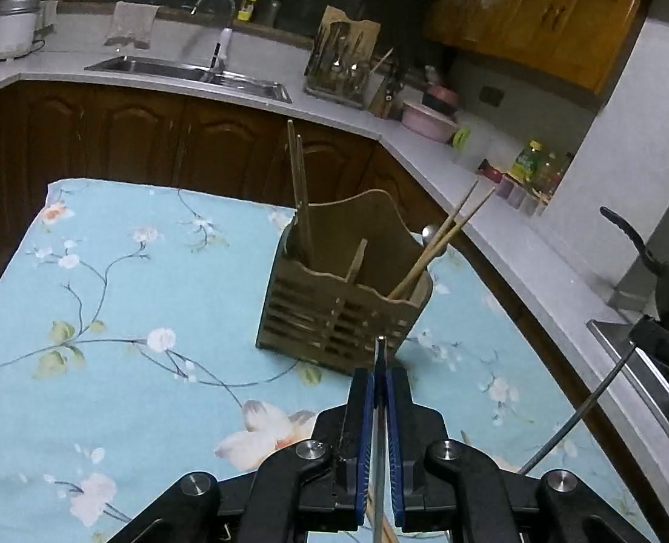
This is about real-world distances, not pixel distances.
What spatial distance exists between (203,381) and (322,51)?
59.63 inches

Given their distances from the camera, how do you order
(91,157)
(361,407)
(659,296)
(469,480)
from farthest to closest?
(91,157) → (659,296) → (361,407) → (469,480)

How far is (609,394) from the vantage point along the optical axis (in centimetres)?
43.8

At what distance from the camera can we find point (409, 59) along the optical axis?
1.779 metres

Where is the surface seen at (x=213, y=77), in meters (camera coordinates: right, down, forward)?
(-0.520, -0.801, 1.352)

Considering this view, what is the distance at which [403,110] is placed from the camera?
1.704m

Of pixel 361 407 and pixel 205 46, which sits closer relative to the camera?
pixel 361 407

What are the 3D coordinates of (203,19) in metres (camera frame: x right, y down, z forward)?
(-0.633, -1.147, 1.353)

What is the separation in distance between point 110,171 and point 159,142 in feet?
0.736

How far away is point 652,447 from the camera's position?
1.166 ft

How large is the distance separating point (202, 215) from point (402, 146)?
929 mm

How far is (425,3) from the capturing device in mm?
1597

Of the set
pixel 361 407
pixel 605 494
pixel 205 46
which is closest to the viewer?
pixel 361 407

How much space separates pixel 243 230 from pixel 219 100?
0.801 meters

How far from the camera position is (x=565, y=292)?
69.1 cm

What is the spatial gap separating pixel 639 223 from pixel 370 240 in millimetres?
755

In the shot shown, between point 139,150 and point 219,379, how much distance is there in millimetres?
1144

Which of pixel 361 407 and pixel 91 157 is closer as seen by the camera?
pixel 361 407

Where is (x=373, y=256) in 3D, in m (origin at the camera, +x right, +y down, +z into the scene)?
(0.041, -0.016, 0.390)

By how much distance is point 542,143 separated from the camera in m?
1.249

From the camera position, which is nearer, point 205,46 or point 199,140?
point 199,140

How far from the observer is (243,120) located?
47.30 inches

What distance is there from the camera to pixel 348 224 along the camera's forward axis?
0.378m
